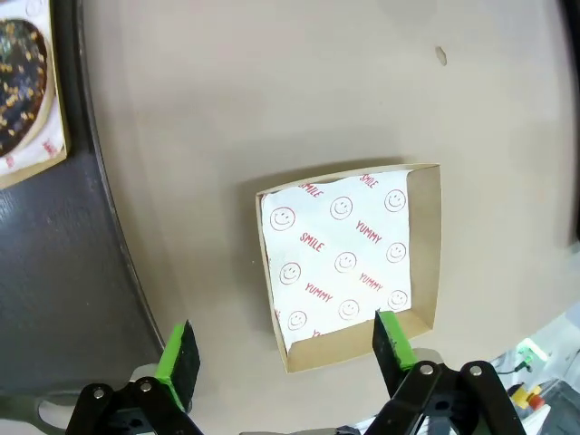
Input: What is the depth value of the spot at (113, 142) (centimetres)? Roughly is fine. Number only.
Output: 19
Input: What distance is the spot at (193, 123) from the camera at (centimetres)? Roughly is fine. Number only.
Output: 20
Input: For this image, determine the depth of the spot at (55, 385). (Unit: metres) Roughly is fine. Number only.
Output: 0.23
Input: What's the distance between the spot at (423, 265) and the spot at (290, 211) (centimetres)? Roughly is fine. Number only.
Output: 12
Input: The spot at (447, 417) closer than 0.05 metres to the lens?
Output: no
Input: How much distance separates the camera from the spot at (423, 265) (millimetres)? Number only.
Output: 253
